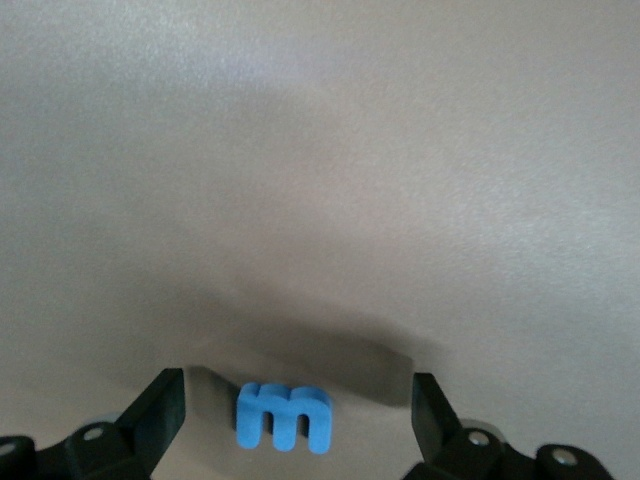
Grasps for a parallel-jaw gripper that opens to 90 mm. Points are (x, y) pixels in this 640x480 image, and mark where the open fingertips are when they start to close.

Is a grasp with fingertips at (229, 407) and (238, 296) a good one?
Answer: No

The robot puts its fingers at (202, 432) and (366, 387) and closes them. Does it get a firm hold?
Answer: Yes

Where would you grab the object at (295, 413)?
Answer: [[283, 463], [285, 359]]

